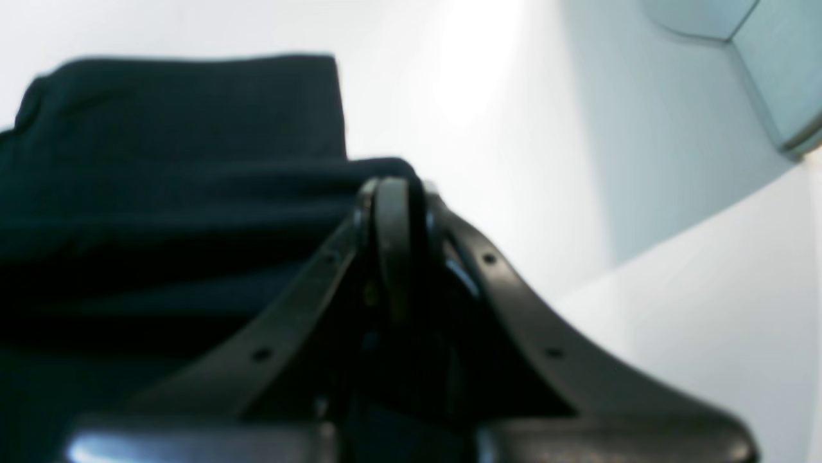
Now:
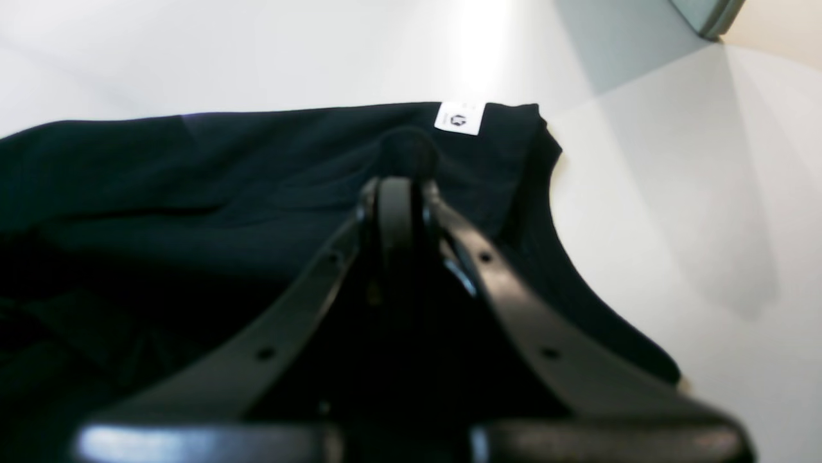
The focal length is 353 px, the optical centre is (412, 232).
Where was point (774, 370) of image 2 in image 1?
out of view
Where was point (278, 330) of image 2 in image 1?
on the gripper
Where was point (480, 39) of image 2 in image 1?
[437, 140]
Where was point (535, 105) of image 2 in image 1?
hidden
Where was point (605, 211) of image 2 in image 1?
out of view
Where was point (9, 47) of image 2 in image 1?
out of view
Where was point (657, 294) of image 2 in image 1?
out of view
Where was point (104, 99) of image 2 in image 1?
out of view
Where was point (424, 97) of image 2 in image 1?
hidden
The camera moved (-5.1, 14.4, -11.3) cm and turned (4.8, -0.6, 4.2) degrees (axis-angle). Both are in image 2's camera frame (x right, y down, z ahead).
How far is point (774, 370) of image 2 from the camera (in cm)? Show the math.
Same point in image 1: out of view, so can't triangulate
Estimated depth ≈ 18.5 cm
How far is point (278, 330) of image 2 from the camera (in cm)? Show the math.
Same point in image 1: it moves with the camera, so can't triangulate
Estimated depth ≈ 6.4 cm
